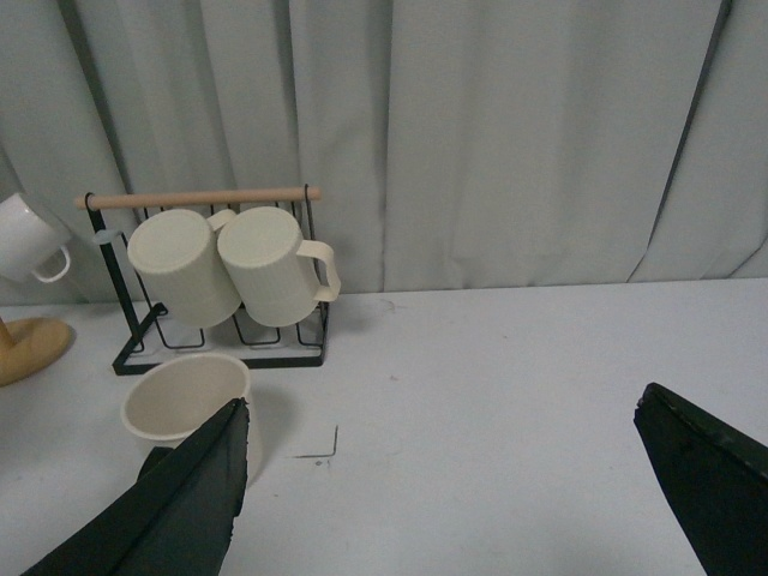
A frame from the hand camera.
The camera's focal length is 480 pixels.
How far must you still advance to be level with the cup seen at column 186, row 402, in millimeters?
228 millimeters in the pointing direction.
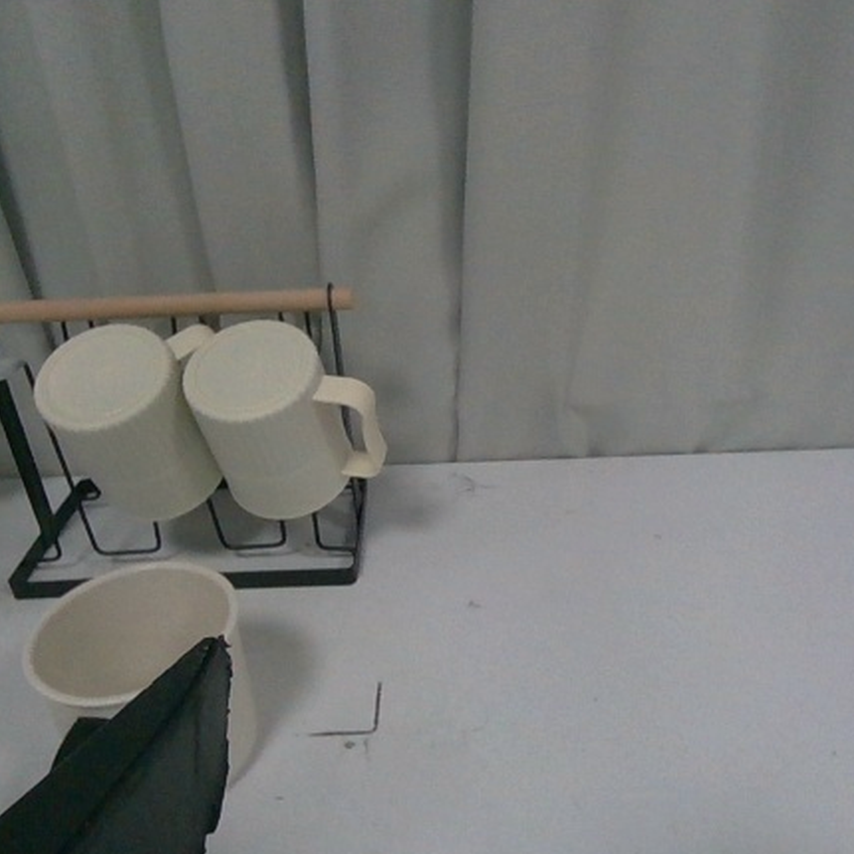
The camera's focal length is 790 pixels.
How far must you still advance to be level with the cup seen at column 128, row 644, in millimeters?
228 millimeters in the pointing direction.
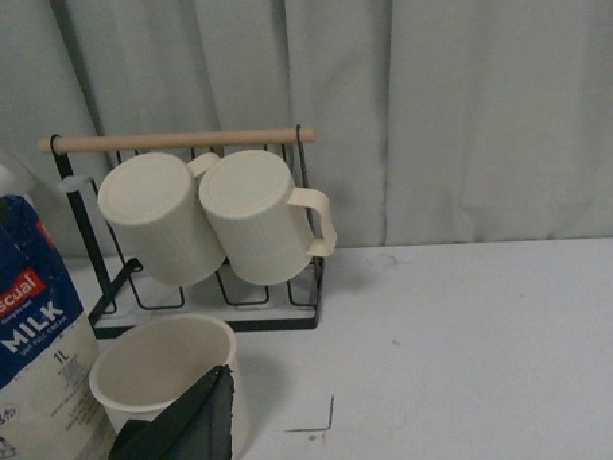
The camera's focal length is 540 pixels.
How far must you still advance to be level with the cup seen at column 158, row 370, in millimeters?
225 millimeters in the pointing direction.
